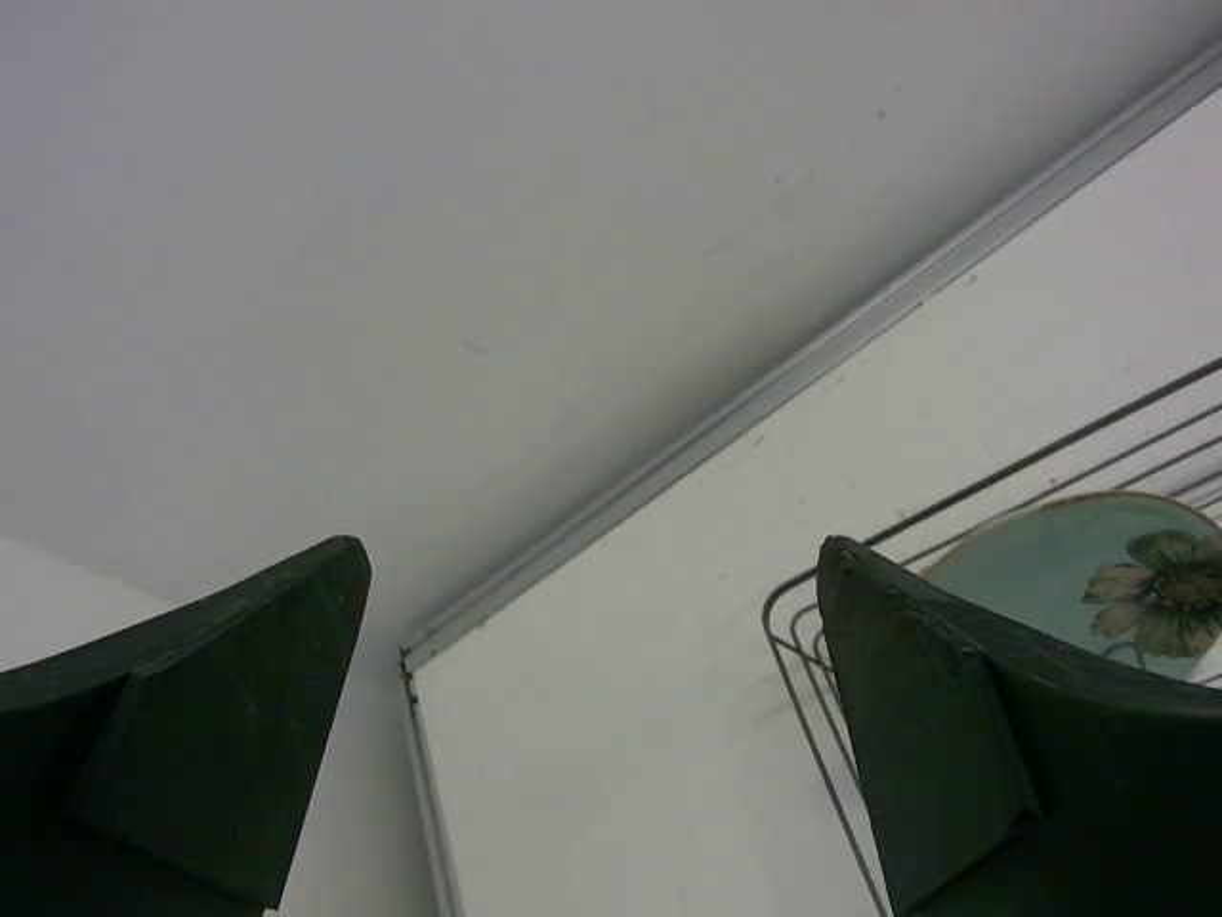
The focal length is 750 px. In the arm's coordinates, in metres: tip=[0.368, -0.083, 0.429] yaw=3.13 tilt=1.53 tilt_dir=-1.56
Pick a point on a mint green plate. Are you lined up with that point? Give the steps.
Mint green plate: pixel (1114, 574)
Spot straight below the gripper: (947, 861)
Error right in the image ≈ 0.129 m
Error up in the image ≈ 0.106 m
Image right, in the arm's axes = (cos(yaw), sin(yaw)) = (cos(3.13), sin(3.13)) = (-1.000, 0.012)
Image up, in the arm's axes = (-sin(yaw), cos(yaw)) = (-0.012, -1.000)
Move = error right * image right + error up * image up = 0.129 * (-1.000, 0.012) + 0.106 * (-0.012, -1.000) = (-0.130, -0.104) m
Target = tip + move = (0.368, -0.083) + (-0.130, -0.104) = (0.238, -0.187) m
Distance to move = sqrt((-0.130)^2 + (-0.104)^2) = 0.166 m
Lined up (within 0.02 m)? 0.166 >= 0.02, so no
